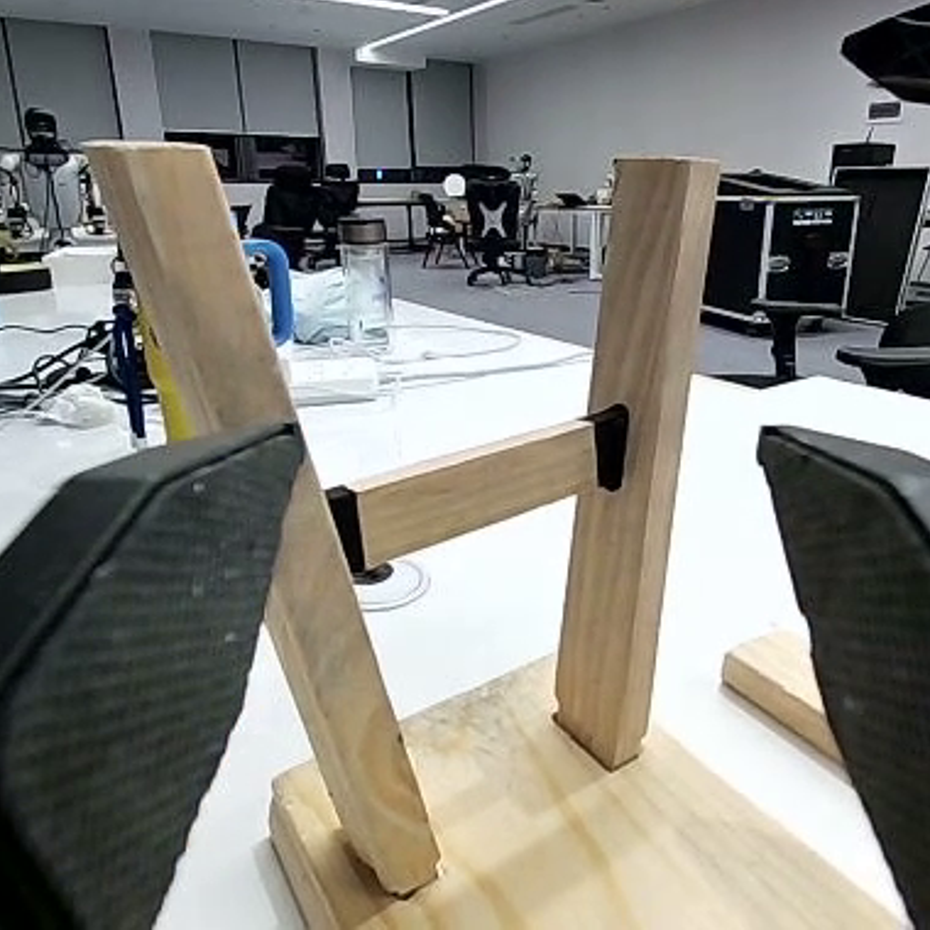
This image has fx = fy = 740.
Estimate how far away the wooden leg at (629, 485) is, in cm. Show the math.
Actual size ≈ 21.4 cm
Edge pixels: (597, 758), (669, 160)
Apparent size = sqrt((669 - 597)^2 + (758 - 160)^2) = 602 px
Depth = focal length * actual size / apparent size = 740 * 21.4 / 602 = 26.3 cm
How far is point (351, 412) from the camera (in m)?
0.761
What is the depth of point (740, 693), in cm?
32.9
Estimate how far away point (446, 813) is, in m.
0.247
